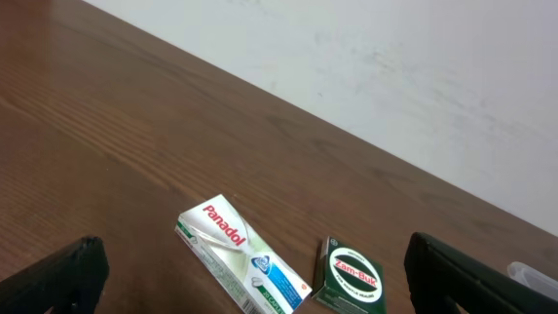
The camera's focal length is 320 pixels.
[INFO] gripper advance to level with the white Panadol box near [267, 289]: 0.098 m
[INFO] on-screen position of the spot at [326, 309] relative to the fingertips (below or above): below
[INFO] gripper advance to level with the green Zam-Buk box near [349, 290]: 0.122 m
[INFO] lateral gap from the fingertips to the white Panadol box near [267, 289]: 0.015 m to the right
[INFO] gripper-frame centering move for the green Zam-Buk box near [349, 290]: 0.090 m to the right, 0.172 m down
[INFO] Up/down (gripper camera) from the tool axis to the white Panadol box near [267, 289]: down
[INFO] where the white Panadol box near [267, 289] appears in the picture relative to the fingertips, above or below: below
